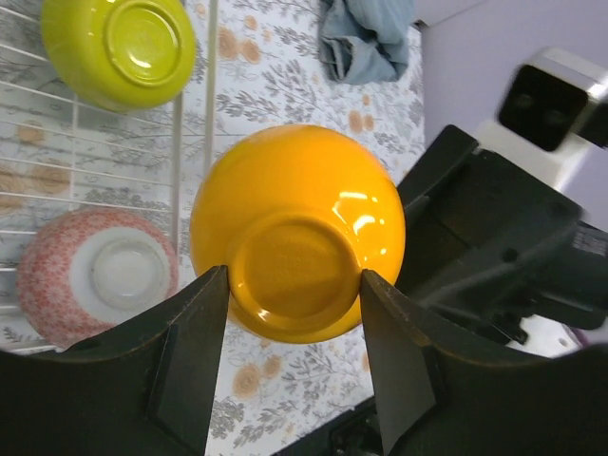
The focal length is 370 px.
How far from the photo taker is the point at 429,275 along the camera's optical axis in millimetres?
215

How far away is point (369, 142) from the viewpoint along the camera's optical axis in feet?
2.12

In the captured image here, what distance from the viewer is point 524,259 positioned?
0.18 m

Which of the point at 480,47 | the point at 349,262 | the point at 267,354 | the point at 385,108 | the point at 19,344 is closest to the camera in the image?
the point at 349,262

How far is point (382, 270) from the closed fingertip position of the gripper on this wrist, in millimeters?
40

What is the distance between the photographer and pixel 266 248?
14.1 centimetres

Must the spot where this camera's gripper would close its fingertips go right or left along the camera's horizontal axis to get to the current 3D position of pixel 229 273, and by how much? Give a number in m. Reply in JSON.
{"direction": "left", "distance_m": 0.024}

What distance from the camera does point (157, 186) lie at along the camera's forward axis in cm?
38.3

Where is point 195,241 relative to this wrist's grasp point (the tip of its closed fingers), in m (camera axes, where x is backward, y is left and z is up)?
(-0.017, 0.044, 0.013)

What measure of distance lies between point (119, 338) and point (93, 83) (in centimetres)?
25.3

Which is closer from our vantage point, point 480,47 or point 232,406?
point 232,406

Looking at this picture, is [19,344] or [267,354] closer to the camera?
[19,344]

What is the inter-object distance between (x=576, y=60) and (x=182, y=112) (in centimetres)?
34.4

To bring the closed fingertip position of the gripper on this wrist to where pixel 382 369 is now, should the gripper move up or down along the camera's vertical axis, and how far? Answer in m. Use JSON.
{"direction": "down", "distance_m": 0.022}

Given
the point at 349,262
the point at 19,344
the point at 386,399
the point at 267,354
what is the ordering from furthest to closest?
the point at 267,354
the point at 19,344
the point at 349,262
the point at 386,399

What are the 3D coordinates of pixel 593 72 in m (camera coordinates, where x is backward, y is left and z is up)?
(-0.181, -0.146, 0.078)

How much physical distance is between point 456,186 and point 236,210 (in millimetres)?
137

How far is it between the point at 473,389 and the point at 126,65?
296 millimetres

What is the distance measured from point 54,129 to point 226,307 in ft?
0.92

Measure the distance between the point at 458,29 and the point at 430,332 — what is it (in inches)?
34.67

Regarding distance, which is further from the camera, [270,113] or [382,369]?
[270,113]

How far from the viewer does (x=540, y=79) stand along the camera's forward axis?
18.9cm

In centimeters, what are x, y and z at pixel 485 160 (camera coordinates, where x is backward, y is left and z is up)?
(-21.1, -10.8, 4.1)

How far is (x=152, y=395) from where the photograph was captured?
7.2 cm

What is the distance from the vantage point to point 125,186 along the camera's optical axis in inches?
14.21

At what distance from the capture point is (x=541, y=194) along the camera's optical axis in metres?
0.19

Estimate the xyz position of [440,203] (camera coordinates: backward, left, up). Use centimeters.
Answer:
(-22.0, -8.5, 1.6)
